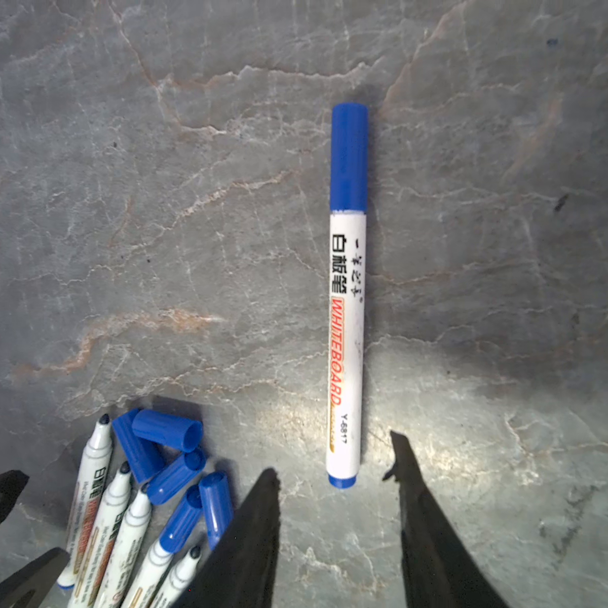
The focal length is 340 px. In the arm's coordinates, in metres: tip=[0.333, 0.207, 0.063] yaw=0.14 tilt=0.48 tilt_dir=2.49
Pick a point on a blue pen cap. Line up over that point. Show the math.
Blue pen cap: pixel (348, 148)
Going straight down, the gripper lands at: (376, 407)
Error right in the image: about -0.008 m
Error up in the image: about 0.093 m
Image right, in the arm's axes = (cos(yaw), sin(yaw)) = (cos(0.14), sin(0.14)) = (0.990, 0.140)
Image up, in the arm's axes = (-sin(yaw), cos(yaw)) = (-0.140, 0.990)
Move = error right * image right + error up * image up = -0.008 * (0.990, 0.140) + 0.093 * (-0.140, 0.990) = (-0.021, 0.091) m
Target = tip + move = (0.333, 0.207) + (-0.021, 0.091) = (0.312, 0.298) m
Distance to move = sqrt((-0.021)^2 + 0.091^2) = 0.093 m
Lined up already (within 0.02 m)? 0.093 >= 0.02, so no
